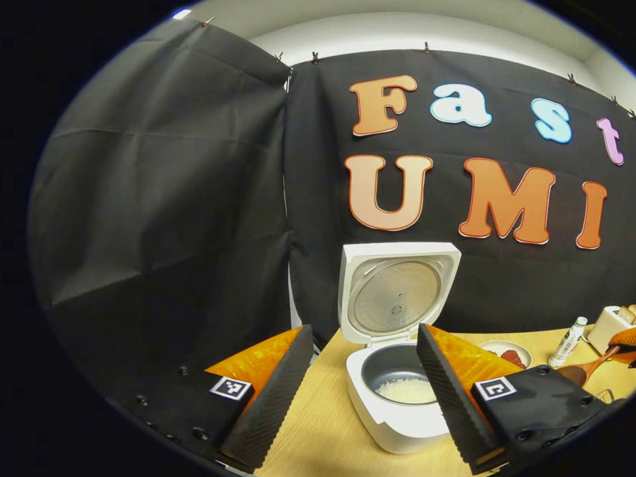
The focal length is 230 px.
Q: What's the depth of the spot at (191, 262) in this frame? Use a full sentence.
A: The camera sees the spot at (191, 262) at a depth of 0.590 m.
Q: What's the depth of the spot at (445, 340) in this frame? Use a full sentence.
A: The camera sees the spot at (445, 340) at a depth of 0.106 m.
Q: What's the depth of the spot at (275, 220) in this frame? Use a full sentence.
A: The camera sees the spot at (275, 220) at a depth of 0.928 m.
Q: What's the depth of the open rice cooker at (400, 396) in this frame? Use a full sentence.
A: The camera sees the open rice cooker at (400, 396) at a depth of 0.368 m.
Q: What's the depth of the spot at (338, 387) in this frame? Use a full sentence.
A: The camera sees the spot at (338, 387) at a depth of 0.455 m.
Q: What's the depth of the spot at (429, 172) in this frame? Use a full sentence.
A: The camera sees the spot at (429, 172) at a depth of 0.688 m.
